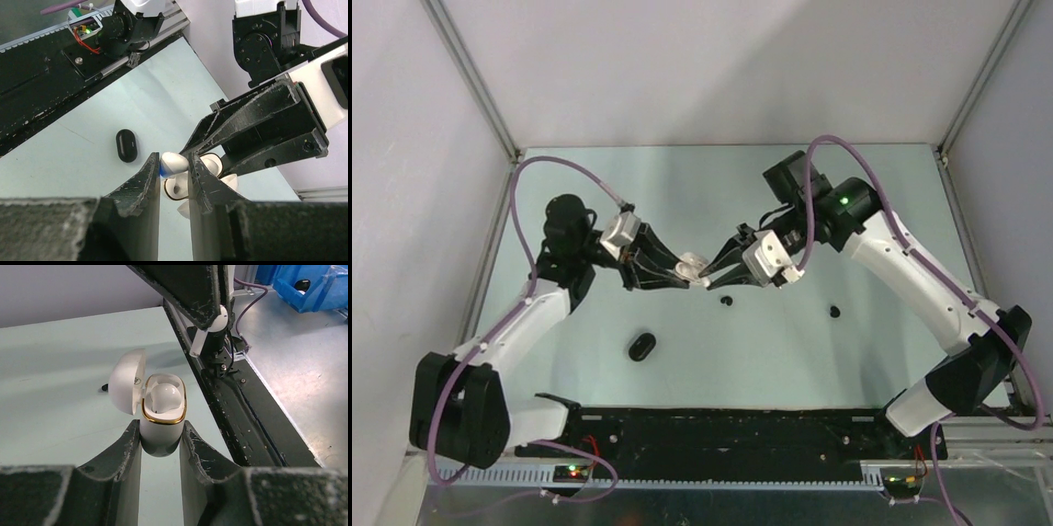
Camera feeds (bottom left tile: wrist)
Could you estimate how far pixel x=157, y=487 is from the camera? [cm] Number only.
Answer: 8.5
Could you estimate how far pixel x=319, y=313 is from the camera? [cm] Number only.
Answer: 74.5
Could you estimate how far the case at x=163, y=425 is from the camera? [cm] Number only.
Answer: 10.9
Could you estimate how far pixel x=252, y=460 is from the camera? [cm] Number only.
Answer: 41.5
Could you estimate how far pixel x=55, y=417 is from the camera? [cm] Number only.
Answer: 46.7
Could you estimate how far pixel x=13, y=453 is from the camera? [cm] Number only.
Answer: 41.5
